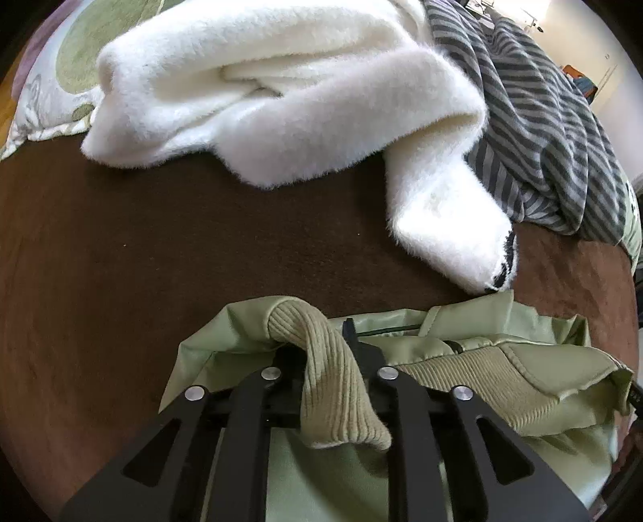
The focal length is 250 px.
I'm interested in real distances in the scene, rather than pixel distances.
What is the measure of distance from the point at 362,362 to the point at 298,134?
0.13 m

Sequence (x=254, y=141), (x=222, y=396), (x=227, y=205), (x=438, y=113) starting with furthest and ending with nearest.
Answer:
1. (x=227, y=205)
2. (x=254, y=141)
3. (x=438, y=113)
4. (x=222, y=396)

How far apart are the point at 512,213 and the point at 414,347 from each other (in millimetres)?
204

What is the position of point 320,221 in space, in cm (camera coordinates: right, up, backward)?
(-0.2, 3.2, -17.3)

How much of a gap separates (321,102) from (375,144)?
2.16 inches

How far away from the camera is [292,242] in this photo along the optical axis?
0.538ft

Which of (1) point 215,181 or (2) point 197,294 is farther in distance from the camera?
(1) point 215,181

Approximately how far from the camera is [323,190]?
0.18 m

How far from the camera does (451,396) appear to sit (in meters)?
0.07

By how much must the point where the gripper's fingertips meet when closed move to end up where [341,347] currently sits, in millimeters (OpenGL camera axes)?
(7, 6, 48)

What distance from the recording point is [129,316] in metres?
0.13

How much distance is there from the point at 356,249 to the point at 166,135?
17.3 centimetres

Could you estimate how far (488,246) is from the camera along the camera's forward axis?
15.8 cm

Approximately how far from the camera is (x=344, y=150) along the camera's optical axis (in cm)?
15.4

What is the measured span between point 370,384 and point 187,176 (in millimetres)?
199

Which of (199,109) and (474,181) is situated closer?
(199,109)

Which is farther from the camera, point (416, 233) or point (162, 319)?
point (416, 233)

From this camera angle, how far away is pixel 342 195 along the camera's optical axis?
0.18 meters

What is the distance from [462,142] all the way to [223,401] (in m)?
0.21

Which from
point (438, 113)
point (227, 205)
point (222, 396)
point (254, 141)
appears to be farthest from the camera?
point (227, 205)

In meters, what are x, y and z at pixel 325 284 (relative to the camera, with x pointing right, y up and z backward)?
(0.001, -0.011, -0.156)

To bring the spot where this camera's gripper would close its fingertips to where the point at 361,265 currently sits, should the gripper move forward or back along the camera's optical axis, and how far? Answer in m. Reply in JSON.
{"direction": "forward", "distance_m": 0.034}

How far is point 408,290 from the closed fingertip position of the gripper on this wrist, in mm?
69

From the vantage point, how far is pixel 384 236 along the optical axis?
6.90 inches

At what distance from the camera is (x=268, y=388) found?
0.237ft

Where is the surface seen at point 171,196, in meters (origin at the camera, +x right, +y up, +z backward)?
(-0.121, 0.056, -0.165)

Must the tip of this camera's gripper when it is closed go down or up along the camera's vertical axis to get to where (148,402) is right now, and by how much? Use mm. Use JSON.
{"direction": "down", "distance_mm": 51}
